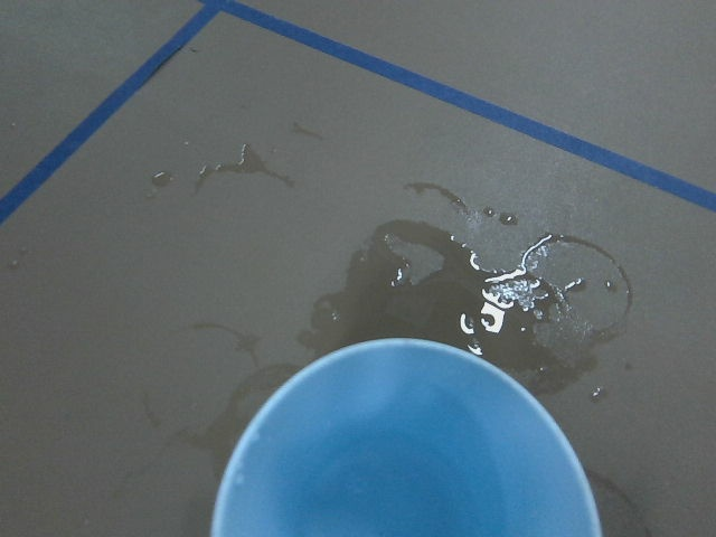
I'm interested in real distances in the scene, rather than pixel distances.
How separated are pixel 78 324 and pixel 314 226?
0.104 m

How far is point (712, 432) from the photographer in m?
0.191

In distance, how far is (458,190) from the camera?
0.777ft

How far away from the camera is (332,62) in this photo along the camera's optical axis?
271mm

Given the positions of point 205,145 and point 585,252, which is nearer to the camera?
point 585,252

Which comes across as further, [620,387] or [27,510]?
[620,387]

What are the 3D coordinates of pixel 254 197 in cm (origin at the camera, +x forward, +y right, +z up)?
(23.4, -4.7, 3.1)

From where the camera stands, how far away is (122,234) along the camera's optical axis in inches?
8.87

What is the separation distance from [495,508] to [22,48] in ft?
1.026

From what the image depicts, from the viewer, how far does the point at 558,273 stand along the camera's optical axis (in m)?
0.219

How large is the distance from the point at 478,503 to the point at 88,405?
14.3 centimetres

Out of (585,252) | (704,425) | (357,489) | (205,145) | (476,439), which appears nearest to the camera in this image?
(476,439)

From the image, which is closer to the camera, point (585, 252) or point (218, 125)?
point (585, 252)

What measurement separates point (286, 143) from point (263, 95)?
0.110ft

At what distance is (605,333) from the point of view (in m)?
0.208

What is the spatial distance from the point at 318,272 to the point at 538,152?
4.77 inches

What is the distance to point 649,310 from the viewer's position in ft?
0.696

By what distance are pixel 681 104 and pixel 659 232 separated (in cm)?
8.1

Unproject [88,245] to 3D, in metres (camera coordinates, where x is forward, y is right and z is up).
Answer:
(0.222, -0.116, 0.009)

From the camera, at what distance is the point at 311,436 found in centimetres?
14.8

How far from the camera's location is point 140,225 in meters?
0.227

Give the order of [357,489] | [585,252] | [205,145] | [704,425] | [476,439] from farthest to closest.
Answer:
[205,145], [585,252], [704,425], [357,489], [476,439]

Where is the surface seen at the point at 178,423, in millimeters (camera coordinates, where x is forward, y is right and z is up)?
(190, -66, -58)
